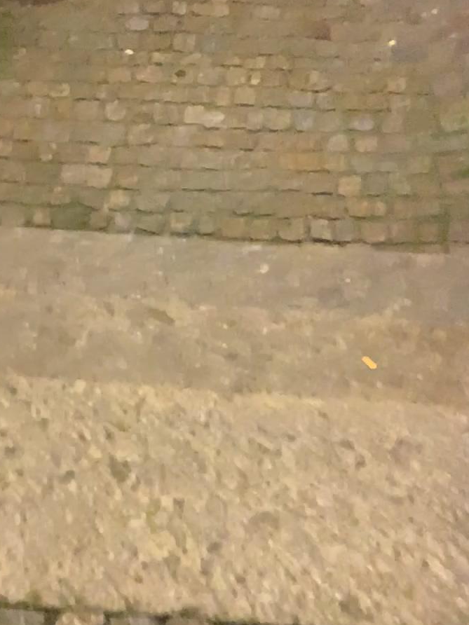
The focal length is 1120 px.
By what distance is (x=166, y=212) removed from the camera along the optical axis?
8.15 feet

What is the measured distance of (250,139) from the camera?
2691 millimetres

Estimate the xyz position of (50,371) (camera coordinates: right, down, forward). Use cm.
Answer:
(-29, 9, 175)

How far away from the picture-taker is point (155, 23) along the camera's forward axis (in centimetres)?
301

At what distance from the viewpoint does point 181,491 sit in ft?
4.69

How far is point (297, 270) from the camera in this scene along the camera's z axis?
7.31ft

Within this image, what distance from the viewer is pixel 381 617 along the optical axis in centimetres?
131

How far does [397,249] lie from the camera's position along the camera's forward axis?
2.38 meters

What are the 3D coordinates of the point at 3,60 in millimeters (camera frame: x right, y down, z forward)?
(-601, -654, 2907)

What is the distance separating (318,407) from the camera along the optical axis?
5.13 feet

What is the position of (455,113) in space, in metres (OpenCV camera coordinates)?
(0.53, -0.48, 2.77)

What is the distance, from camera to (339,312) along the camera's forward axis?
2.03 m
